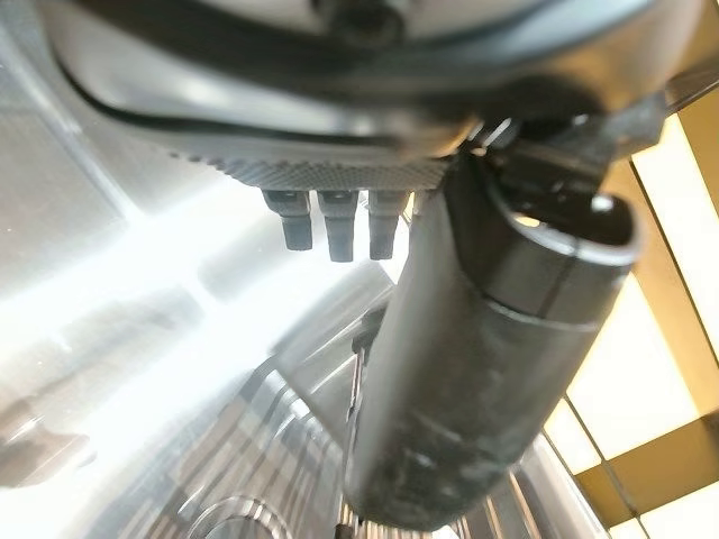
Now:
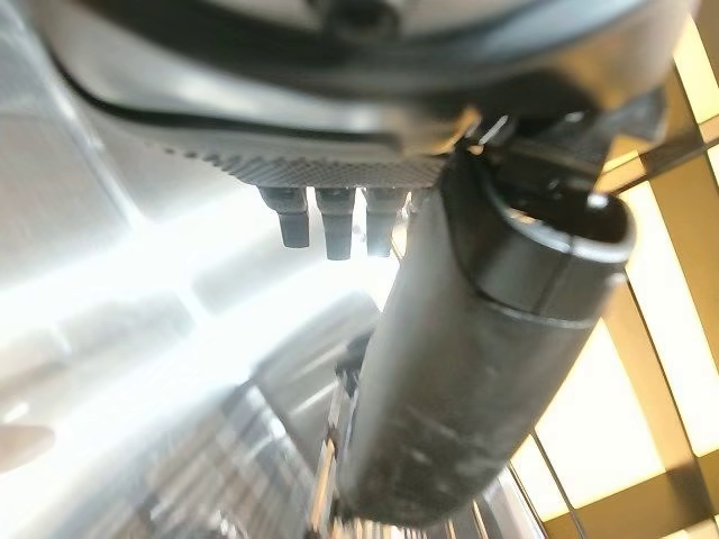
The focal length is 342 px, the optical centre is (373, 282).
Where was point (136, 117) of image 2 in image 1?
on the gripper
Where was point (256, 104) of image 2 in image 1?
on the gripper
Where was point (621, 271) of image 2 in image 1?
on the gripper
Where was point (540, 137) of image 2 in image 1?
on the gripper
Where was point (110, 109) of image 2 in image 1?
on the gripper
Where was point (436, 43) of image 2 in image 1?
on the gripper
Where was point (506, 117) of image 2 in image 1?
on the gripper
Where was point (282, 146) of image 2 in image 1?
on the gripper
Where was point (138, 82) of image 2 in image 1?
on the gripper
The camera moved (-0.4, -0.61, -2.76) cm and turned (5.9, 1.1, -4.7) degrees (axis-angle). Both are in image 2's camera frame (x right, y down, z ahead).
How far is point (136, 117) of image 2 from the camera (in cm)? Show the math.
Match in image 1: it moves with the camera, so can't triangulate
Estimated depth ≈ 5.2 cm
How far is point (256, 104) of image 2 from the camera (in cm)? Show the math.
Match in image 1: it moves with the camera, so can't triangulate
Estimated depth ≈ 4.9 cm
